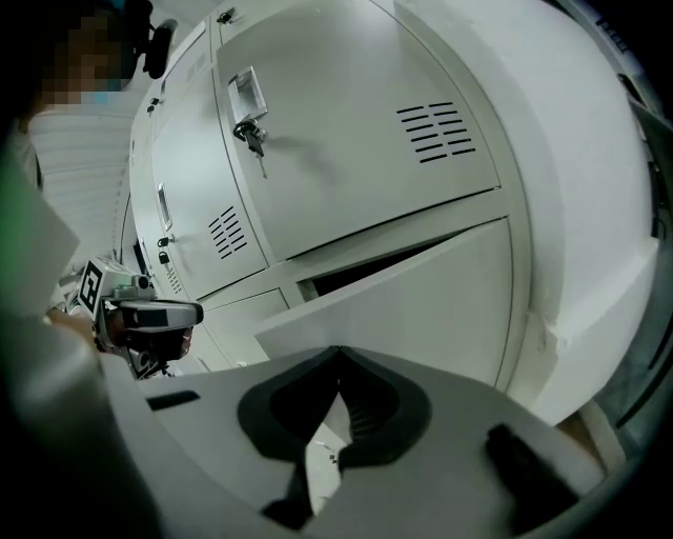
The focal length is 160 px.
In this photo, of the spot at (x=357, y=222) and the spot at (x=244, y=276), the more distant one is the spot at (x=244, y=276).
The distance from the camera to the spot at (x=468, y=198) is 0.123 m.
The segment joining the spot at (x=429, y=221) and the spot at (x=468, y=198) has a length of 0.048 m.
The distance from the camera to the spot at (x=404, y=161) is 0.124 m.
The camera is separated from the spot at (x=429, y=221) by 0.141 m.
Of the pair the spot at (x=237, y=365) and the spot at (x=444, y=142), the one farther out is the spot at (x=237, y=365).
